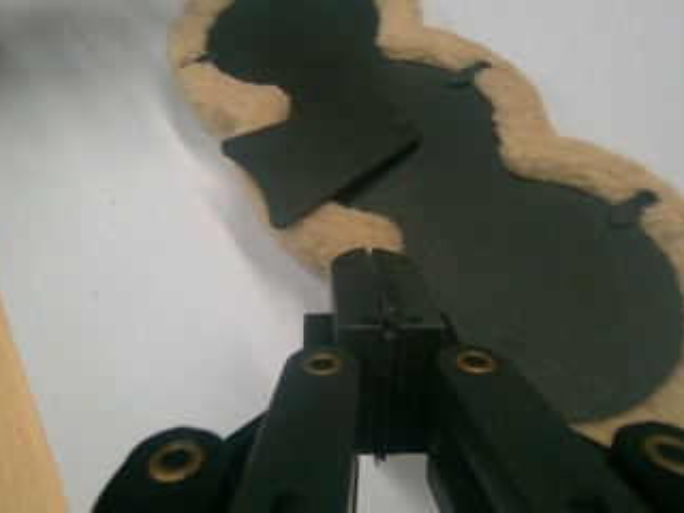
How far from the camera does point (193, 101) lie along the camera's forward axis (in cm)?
21.2

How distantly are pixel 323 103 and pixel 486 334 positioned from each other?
0.389ft

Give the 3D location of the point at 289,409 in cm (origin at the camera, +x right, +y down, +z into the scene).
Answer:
(-0.7, 2.0, 6.2)

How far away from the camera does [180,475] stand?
0.175ft

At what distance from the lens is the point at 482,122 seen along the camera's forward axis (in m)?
0.193

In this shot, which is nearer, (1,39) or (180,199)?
(180,199)

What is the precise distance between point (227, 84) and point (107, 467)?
6.43 inches

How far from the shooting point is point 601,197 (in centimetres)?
17.0

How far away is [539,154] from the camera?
176 millimetres

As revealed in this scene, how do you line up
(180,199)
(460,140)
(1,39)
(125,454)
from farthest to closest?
(1,39) → (180,199) → (460,140) → (125,454)

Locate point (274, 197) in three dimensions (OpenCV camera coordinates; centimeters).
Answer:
(-2.5, -2.2, 17.1)

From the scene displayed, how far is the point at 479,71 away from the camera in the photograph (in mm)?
204

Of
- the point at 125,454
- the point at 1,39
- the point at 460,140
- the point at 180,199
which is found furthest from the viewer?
the point at 1,39

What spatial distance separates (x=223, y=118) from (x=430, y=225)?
0.345ft

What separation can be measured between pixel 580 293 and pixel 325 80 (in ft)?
0.454

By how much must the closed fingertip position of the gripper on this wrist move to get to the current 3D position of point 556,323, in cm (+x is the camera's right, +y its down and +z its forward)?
(6.2, 1.5, 3.5)

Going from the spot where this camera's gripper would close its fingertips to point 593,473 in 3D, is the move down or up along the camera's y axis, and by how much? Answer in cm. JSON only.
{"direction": "down", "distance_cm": 1.7}

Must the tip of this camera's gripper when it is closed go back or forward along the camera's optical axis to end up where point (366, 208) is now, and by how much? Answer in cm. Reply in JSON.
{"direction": "forward", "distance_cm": 6.1}

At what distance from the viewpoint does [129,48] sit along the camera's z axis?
0.275 meters

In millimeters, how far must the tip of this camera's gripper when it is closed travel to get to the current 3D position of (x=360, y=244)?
50

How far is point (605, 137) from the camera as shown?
22.1cm

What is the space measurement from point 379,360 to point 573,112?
0.671ft

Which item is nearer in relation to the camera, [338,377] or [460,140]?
[338,377]

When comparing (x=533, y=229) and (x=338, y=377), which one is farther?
(x=533, y=229)

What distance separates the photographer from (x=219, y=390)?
0.172 metres

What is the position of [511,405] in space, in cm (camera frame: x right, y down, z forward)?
(2.2, 2.0, 6.2)

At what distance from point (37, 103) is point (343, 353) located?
270 mm
